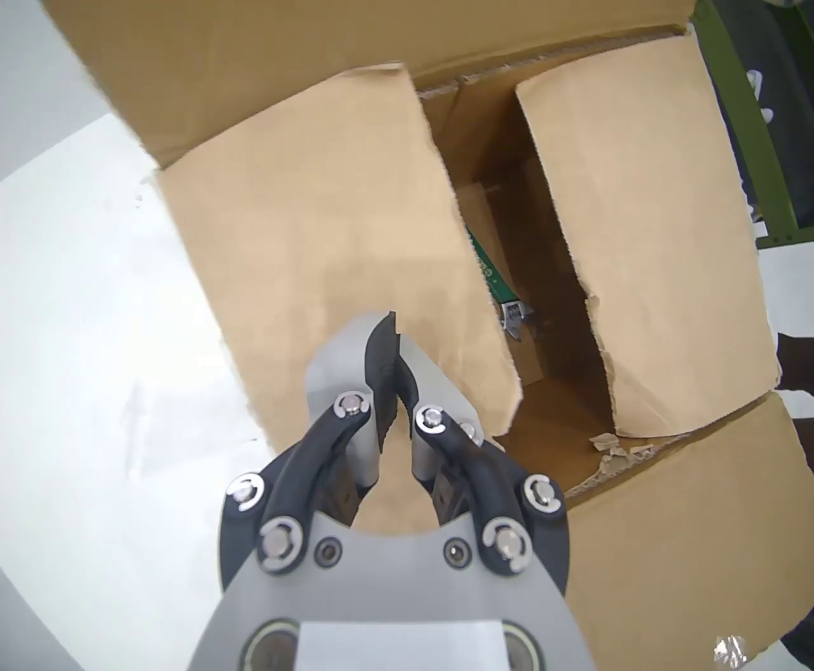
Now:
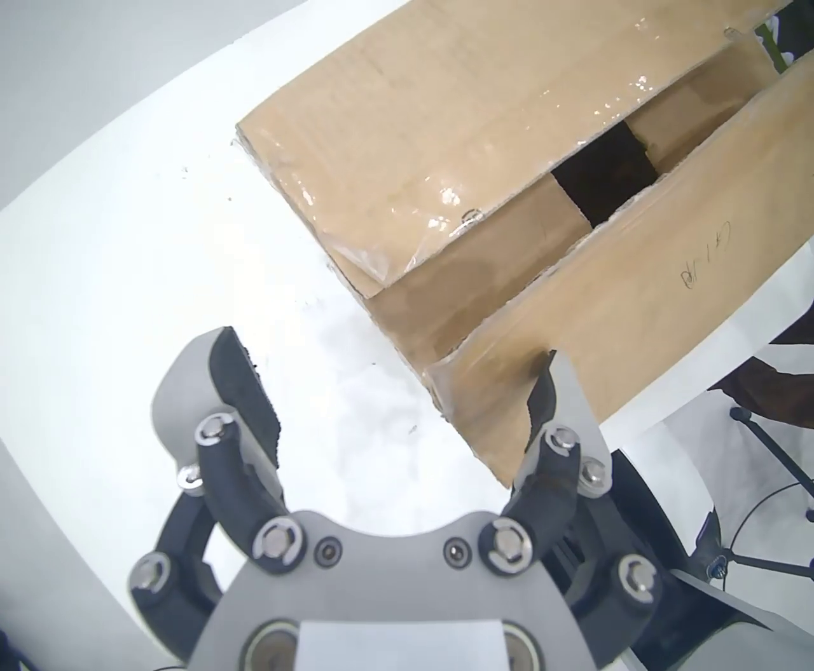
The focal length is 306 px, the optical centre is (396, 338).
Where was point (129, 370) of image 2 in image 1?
[67, 407]
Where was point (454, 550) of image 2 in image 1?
on the gripper
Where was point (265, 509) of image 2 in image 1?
on the gripper
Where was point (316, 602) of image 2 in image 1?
on the gripper
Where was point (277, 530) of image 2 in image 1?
on the gripper
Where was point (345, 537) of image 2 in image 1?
on the gripper
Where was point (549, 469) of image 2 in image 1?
on the gripper
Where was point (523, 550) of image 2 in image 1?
on the gripper
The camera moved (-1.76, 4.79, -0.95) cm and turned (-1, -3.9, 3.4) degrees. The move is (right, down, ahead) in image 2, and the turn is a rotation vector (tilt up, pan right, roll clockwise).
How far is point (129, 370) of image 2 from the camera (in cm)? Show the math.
In image 1: (67, 407)
Lens distortion: too large to triangulate
Estimated depth: about 31.2 cm
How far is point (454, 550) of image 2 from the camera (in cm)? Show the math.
In image 1: it moves with the camera, so can't triangulate
Estimated depth: about 6.0 cm
